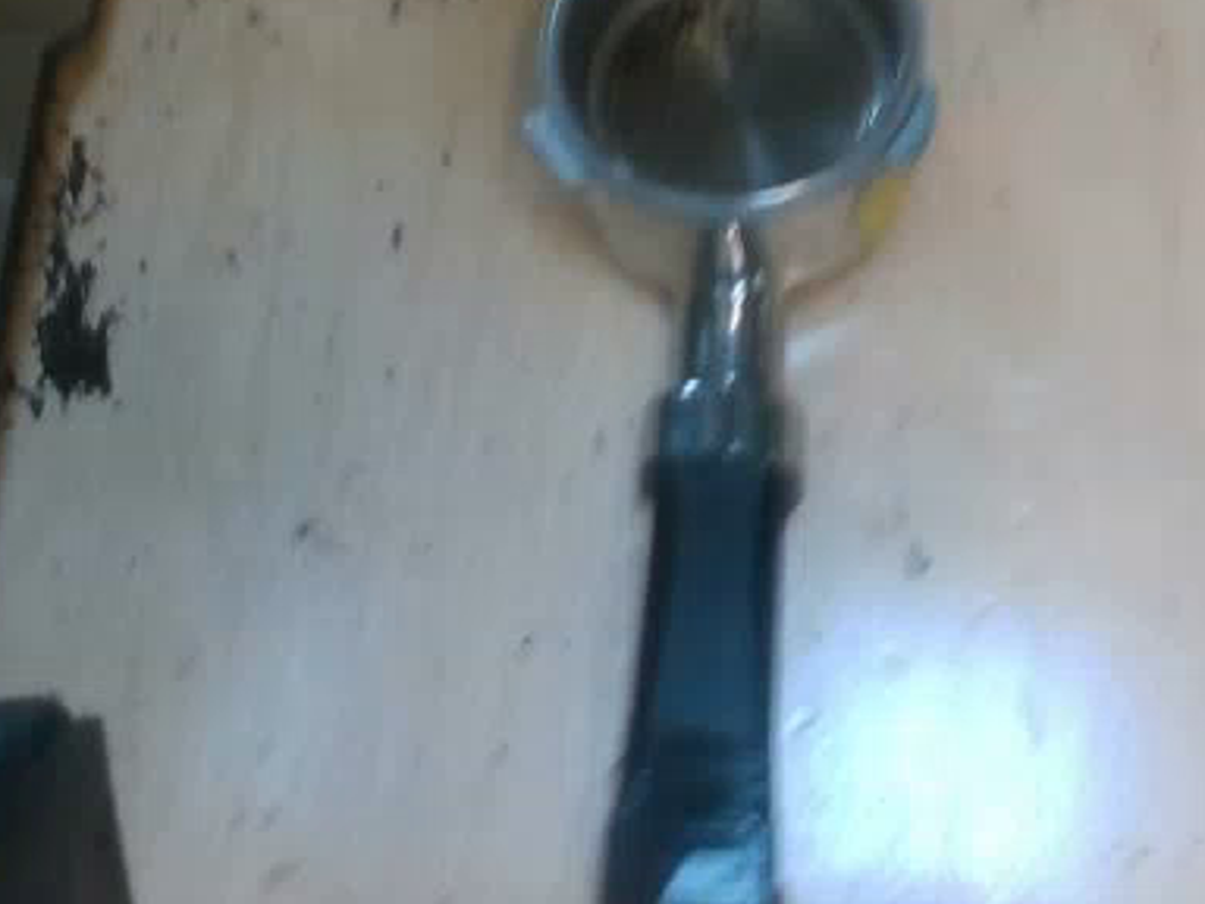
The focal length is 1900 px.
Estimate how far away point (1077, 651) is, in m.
0.306
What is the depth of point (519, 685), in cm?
31.0
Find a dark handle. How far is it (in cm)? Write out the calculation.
Position in the image: (688, 877)
Endpoints: (635, 701), (770, 707)
Size in pixels = sqrt((770 - 635)^2 + (707 - 701)^2) = 135 px
Physical size ≈ 2.0 cm
Depth = focal length * physical size / size in pixels = 1900 * 2.0 / 135 = 28.1 cm
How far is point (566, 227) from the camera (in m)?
0.330
